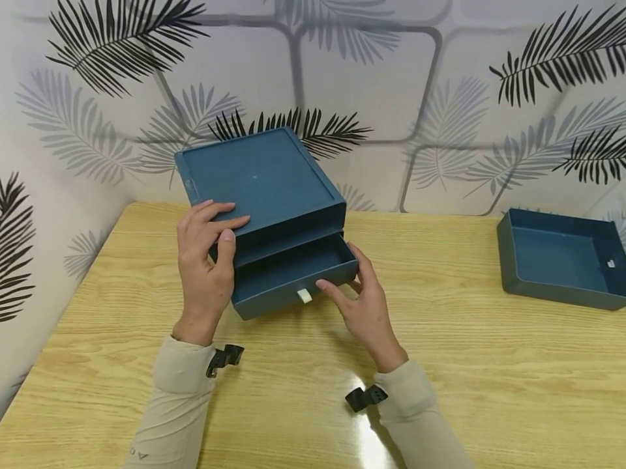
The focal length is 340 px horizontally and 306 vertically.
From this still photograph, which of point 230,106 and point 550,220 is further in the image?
point 550,220

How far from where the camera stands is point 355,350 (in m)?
0.546

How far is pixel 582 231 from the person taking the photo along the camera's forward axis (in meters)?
0.655

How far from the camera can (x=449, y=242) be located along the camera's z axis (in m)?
0.665

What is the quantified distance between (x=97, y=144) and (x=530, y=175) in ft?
2.575

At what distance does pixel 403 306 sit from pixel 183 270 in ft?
1.199

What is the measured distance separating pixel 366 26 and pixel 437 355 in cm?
53.6

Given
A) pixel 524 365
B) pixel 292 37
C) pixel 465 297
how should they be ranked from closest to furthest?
1. pixel 292 37
2. pixel 524 365
3. pixel 465 297

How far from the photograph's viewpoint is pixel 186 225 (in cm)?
42.6

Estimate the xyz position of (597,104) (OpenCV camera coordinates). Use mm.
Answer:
(420, -212, 463)

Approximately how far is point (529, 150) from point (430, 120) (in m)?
0.188

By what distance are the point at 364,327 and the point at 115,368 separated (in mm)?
397

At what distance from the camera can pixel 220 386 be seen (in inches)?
20.65

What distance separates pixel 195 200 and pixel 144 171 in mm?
290

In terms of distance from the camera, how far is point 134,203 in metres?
0.758

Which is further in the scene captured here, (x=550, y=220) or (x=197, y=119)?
(x=550, y=220)

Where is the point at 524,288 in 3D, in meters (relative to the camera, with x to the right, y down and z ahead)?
(0.380, 0.107, 0.574)

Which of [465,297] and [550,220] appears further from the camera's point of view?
[550,220]

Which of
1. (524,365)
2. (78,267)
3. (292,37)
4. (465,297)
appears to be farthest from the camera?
(78,267)

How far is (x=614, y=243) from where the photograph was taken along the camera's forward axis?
0.583 meters

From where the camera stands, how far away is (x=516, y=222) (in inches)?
27.12

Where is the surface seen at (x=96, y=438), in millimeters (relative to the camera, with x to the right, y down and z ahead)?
(-295, 310, 489)

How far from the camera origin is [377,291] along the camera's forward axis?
0.463 metres
